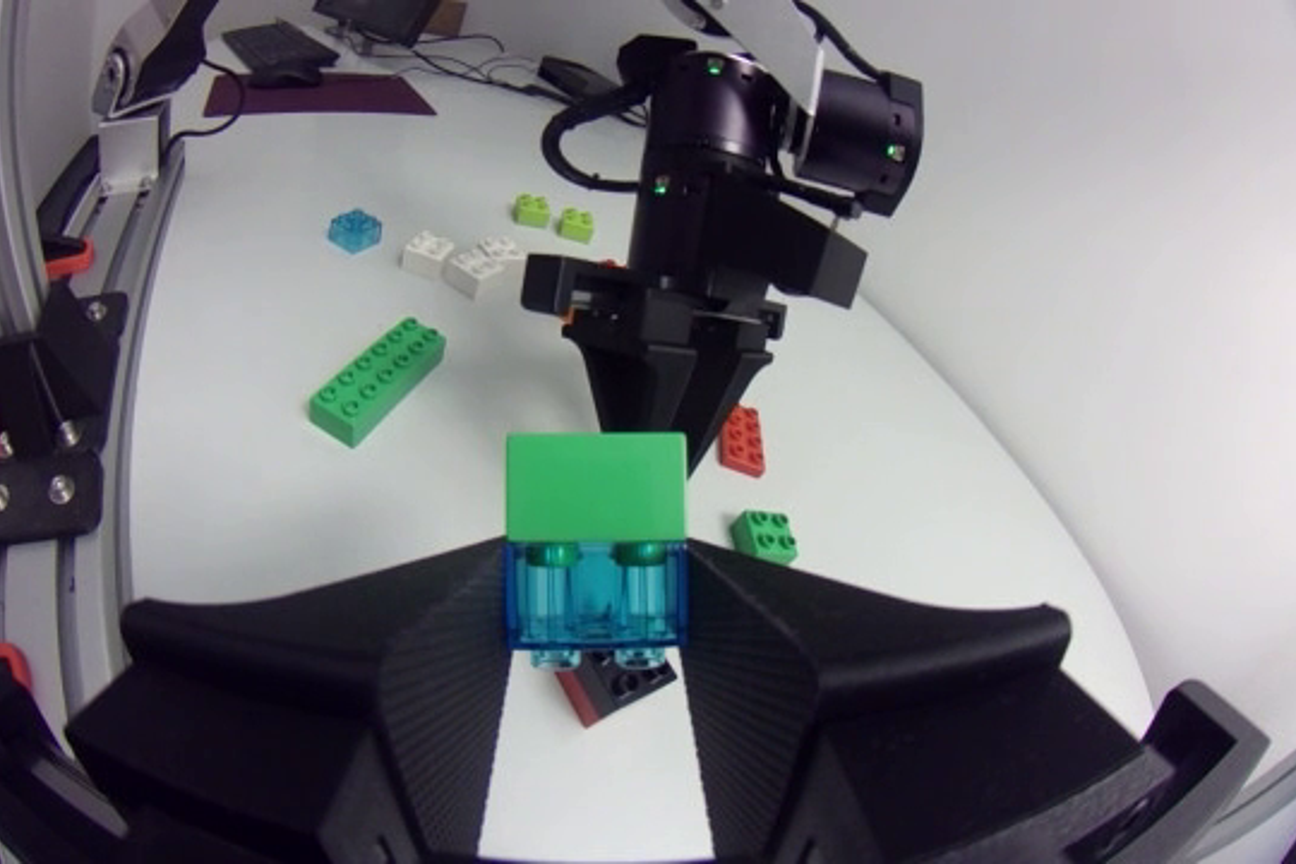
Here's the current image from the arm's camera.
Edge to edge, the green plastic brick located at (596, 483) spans 1.9 cm.
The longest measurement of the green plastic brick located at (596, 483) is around 3.3 cm.
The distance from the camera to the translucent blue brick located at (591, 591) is 9.5 cm.
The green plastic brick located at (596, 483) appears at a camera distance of 9.8 cm.
